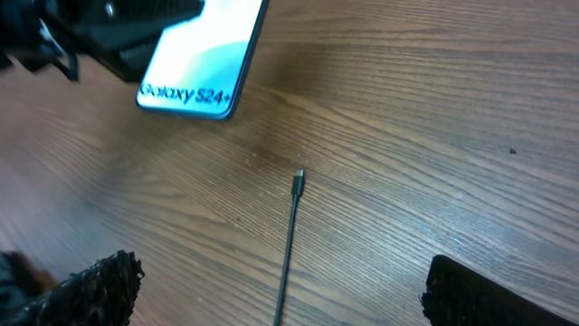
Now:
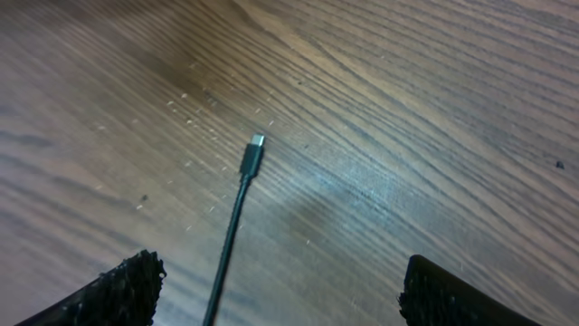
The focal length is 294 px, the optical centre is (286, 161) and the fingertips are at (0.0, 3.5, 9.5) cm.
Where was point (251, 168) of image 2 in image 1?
[298, 190]
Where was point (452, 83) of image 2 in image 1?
[422, 112]
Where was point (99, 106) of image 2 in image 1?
[208, 170]
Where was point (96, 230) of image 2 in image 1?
[213, 242]
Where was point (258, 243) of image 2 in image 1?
[308, 237]
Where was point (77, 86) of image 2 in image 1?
[196, 161]
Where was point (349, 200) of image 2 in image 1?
[362, 201]
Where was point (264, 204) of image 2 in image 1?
[309, 211]
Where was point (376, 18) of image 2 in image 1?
[364, 82]
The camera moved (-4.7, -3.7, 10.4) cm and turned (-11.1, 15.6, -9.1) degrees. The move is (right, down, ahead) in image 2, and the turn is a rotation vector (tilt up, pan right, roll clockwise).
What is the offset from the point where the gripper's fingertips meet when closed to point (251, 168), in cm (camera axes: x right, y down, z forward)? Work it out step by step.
Match in image 1: (298, 190)
Lens distortion: small
Corrected for the turn = (298, 190) rotated by (11.1, -15.6, 9.1) degrees = (217, 128)
Disparity in y = 128 − 168 = -40 px
Pixels from centre = 128 − 161 = -33 px
Depth = (focal length × move down − pixels from centre × move ahead) ÷ disparity = (294 × (-3.7) − (-33) × 10.4) ÷ (-40) = (-1087.8 − (-343.2)) ÷ (-40) = -744.6 ÷ (-40) = 18.6 cm
Right of the camera = (x − centre x) × depth ÷ focal length = (251 − 286) × 18.6 ÷ 294 = -2.2 cm
Down from the camera = (y − centre y) × depth ÷ focal length = (168 − 161) × 18.6 ÷ 294 = 0.4 cm
Offset = (right, down, depth) − fingertips = (-2.2, 0.4, 18.6) − (0.0, 3.5, 9.5) = (-2.2, -3.1, 9.1) cm
Would the fingertips close on that exact spot? no
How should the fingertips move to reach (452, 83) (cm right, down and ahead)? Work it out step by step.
Match in image 1: (422, 112)
Lens distortion: small
Corrected for the turn = (422, 112) rotated by (11.1, -15.6, 9.1) degrees = (348, 73)
Disparity in x = 348 − 452 = -104 px
Pixels from centre = 348 − 286 = 62 px
Depth = (focal length × move right − pixels from centre × move ahead) ÷ disparity = (294 × (-4.7) − 62 × 10.4) ÷ (-104) = (-1381.8 − 644.8) ÷ (-104) = -2026.6 ÷ (-104) = 19.5 cm
Right of the camera ≈ 11.2 cm
Down from the camera ≈ -5.2 cm
Offset = (right, down, depth) − fingertips = (11.2, -5.2, 19.5) − (0.0, 3.5, 9.5) = (11.2, -8.7, 10.0) cm
Would the fingertips close on that exact spot? no
